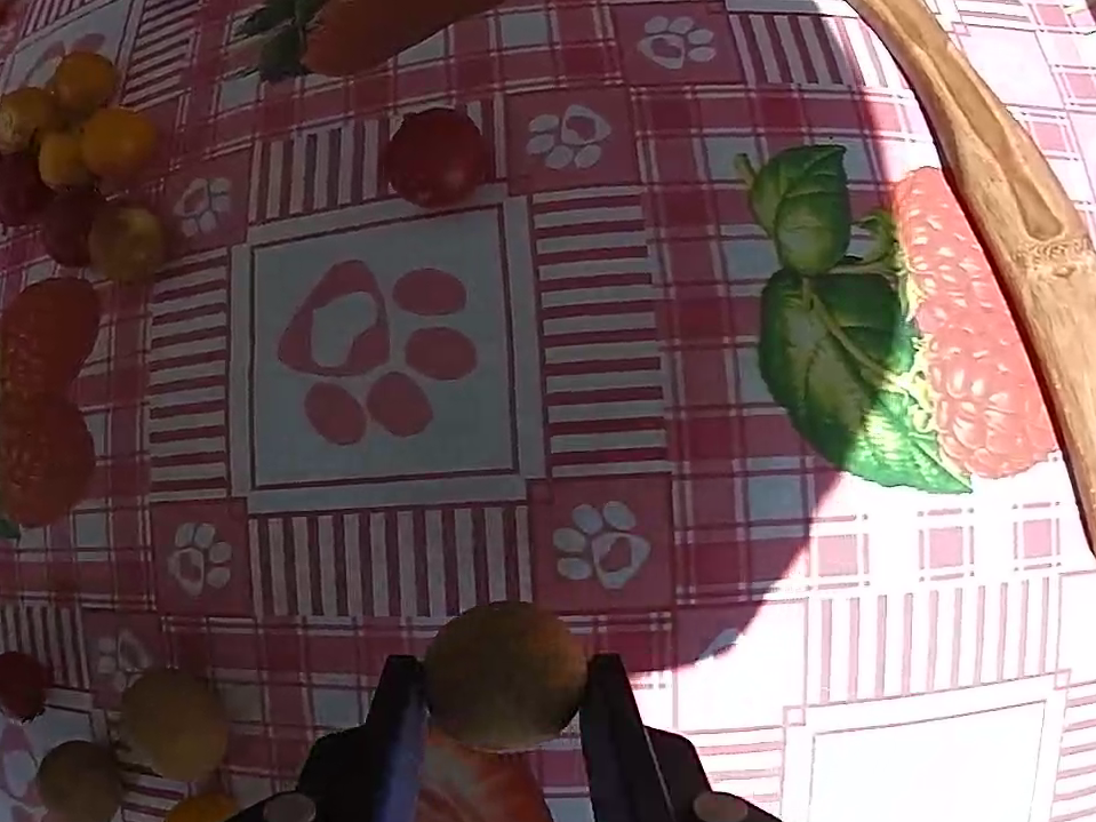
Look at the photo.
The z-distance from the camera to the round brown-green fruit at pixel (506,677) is 11.0 cm.
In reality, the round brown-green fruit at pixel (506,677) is 2.6 cm wide.
